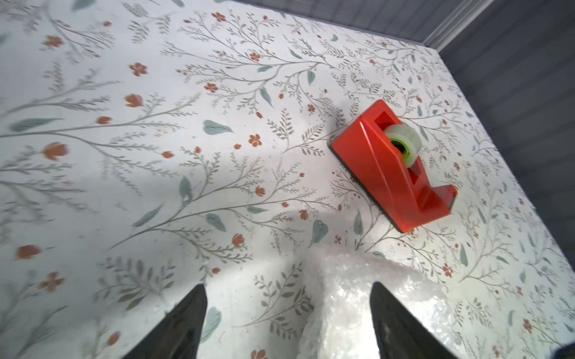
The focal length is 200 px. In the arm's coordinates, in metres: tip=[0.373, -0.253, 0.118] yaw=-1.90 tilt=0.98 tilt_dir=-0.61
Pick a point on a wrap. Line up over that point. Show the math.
Wrap: at (351, 310)
Spot straight below the gripper: (243, 289)
Error right in the picture ≈ 0.067 m
Error up in the picture ≈ -0.012 m
Picture right, in the arm's axes = (cos(yaw), sin(yaw)) = (cos(-1.90), sin(-1.90)) = (-0.323, -0.946)
Picture up, in the arm's axes = (-sin(yaw), cos(yaw)) = (0.946, -0.323)
Move = error right × picture right + error up × picture up = 0.067 × (-0.323, -0.946) + (-0.012) × (0.946, -0.323) = (-0.033, -0.060) m
New position = tip + move = (0.373, -0.253) + (-0.033, -0.060) = (0.340, -0.313) m
Length of the move = √((-0.033)² + (-0.060)²) = 0.068 m
Lined up before moving (within 0.02 m)? 0.068 ≥ 0.02, so no
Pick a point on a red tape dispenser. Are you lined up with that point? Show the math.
Red tape dispenser: at (383, 174)
Spot straight below the gripper: (243, 289)
Error right in the picture ≈ 0.150 m
Error up in the picture ≈ 0.117 m
Picture right, in the arm's axes = (cos(yaw), sin(yaw)) = (cos(-1.90), sin(-1.90)) = (-0.323, -0.946)
Picture up, in the arm's axes = (-sin(yaw), cos(yaw)) = (0.946, -0.323)
Move = error right × picture right + error up × picture up = 0.150 × (-0.323, -0.946) + 0.117 × (0.946, -0.323) = (0.062, -0.180) m
New position = tip + move = (0.373, -0.253) + (0.062, -0.180) = (0.435, -0.433) m
Length of the move = √(0.062² + (-0.180)²) = 0.190 m
Lined up (within 0.02 m)? 0.190 ≥ 0.02, so no
